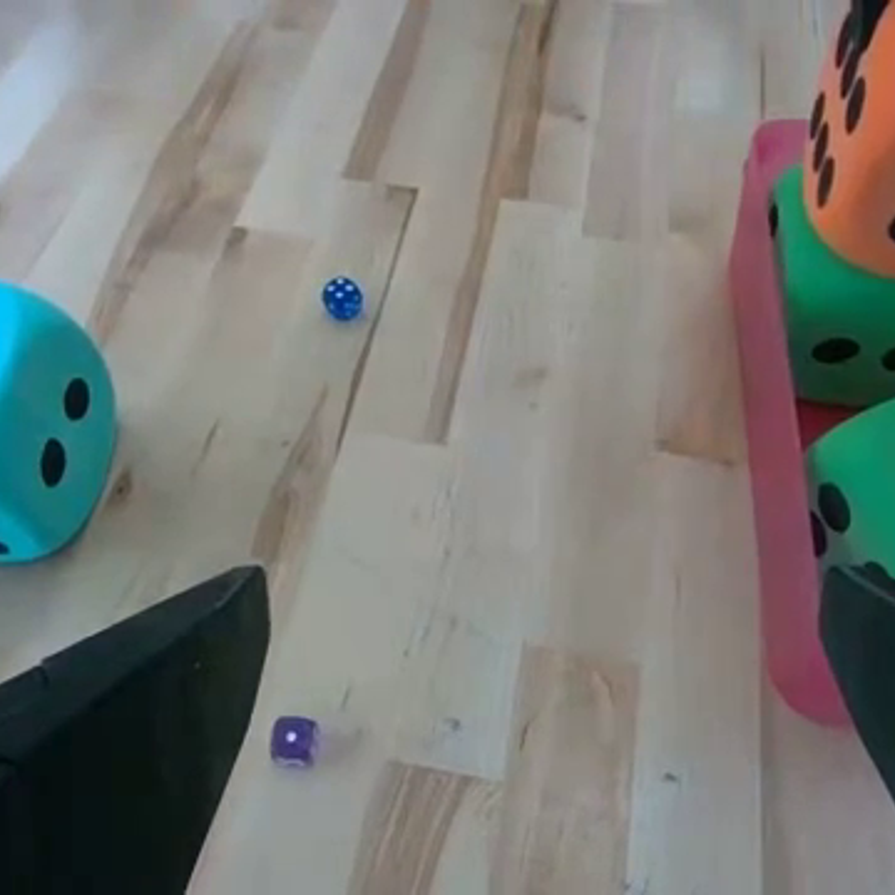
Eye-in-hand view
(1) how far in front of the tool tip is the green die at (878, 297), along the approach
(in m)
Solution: 0.200 meters
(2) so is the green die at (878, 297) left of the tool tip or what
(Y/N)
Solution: N
